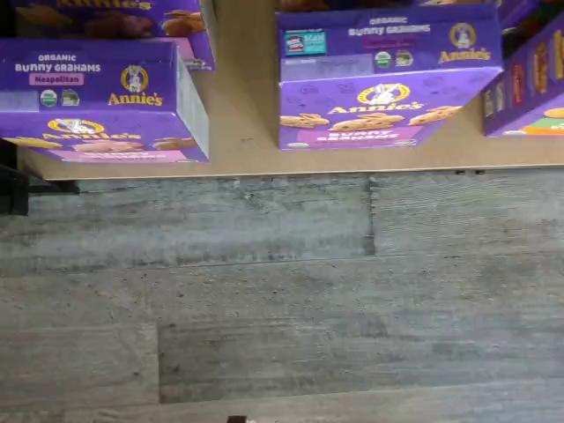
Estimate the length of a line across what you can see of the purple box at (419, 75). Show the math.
True size: about 13.8 cm
Opposite edges: (279, 82), (500, 72)
Size in the image = sqrt((500 - 279)^2 + (82 - 72)^2) = 221 px
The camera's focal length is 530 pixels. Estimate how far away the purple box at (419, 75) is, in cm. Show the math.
Distance = focal length * true size / size in the image = 530 * 13.8 / 221 = 33.1 cm
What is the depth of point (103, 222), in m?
0.582
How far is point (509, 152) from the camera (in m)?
0.529
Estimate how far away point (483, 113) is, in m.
0.529
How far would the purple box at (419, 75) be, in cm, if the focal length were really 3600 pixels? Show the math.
Distance = focal length * true size / size in the image = 3600 * 13.8 / 221 = 224.8 cm
